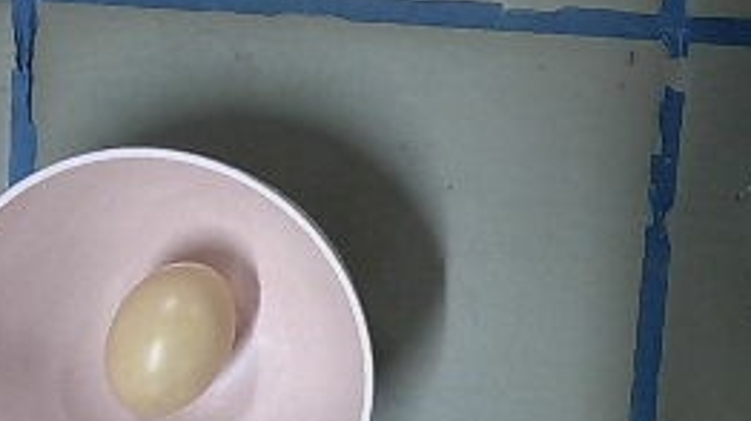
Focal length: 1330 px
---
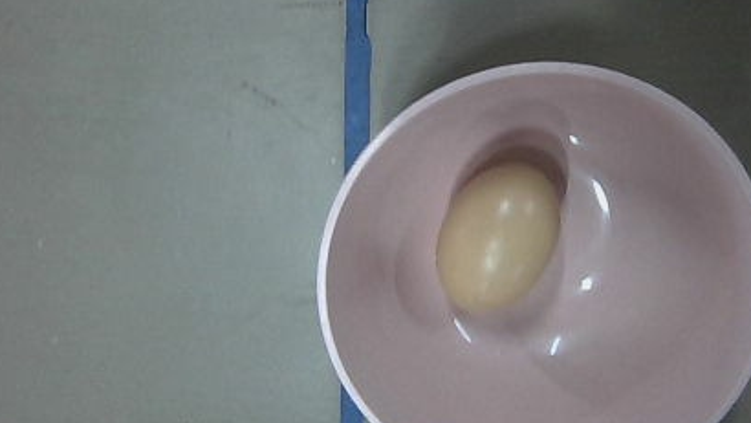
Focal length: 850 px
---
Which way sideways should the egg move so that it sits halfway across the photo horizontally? Left.
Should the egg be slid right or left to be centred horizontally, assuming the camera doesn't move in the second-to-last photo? Right.
